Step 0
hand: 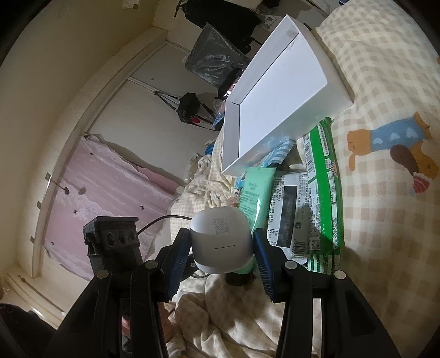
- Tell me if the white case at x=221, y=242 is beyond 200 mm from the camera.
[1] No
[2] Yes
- [1] No
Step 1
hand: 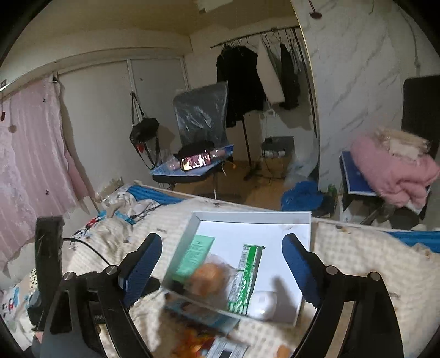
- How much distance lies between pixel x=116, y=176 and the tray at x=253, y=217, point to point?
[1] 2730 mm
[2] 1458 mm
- [2] 1458 mm
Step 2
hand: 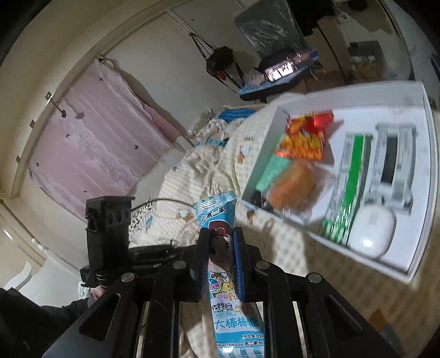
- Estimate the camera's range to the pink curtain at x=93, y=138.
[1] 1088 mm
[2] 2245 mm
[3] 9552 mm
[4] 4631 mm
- [1] 1088 mm
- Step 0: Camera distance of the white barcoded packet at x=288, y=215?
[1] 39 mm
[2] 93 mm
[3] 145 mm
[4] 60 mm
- [3] 145 mm
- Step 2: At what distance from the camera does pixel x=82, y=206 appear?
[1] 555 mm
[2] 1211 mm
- [2] 1211 mm
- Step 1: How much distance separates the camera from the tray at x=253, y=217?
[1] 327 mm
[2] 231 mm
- [1] 327 mm
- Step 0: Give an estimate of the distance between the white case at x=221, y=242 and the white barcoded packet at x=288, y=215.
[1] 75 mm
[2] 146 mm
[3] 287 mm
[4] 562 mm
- [1] 75 mm
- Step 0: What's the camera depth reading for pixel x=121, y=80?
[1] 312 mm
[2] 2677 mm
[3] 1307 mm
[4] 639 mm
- [3] 1307 mm
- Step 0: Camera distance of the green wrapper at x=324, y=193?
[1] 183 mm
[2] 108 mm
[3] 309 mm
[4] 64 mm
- [2] 108 mm
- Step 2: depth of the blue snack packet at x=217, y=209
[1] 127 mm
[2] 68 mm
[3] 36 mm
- [1] 127 mm
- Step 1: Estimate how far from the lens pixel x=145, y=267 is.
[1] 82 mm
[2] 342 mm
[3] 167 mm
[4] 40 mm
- [1] 82 mm
